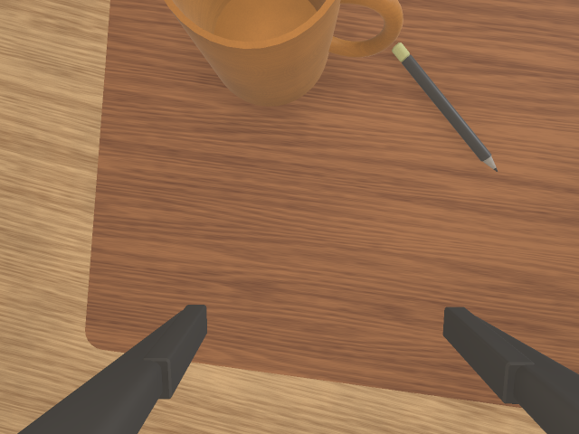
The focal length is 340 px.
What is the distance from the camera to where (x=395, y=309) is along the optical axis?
0.269m

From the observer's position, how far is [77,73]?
0.259m

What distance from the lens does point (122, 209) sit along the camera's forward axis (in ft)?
0.876

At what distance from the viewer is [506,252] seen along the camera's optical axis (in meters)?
0.263

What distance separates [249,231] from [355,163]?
0.325 feet

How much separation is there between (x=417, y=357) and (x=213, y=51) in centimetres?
26.4

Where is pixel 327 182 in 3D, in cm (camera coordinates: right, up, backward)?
(3.0, 2.7, -26.1)

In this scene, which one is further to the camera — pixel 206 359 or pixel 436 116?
pixel 206 359

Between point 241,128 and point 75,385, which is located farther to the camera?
point 75,385

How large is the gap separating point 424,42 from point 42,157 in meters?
0.308

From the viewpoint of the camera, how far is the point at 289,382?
278 mm

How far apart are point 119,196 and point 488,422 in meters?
0.352

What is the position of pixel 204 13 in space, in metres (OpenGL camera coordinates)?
(-0.056, 0.134, -0.222)

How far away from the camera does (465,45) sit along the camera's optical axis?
250 mm

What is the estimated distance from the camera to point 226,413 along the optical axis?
0.925 ft

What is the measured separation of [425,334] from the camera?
271mm

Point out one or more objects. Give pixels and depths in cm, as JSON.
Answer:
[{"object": "mug", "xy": [283, 56], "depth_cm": 16.4}, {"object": "pen", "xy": [443, 105], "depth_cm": 24.6}]
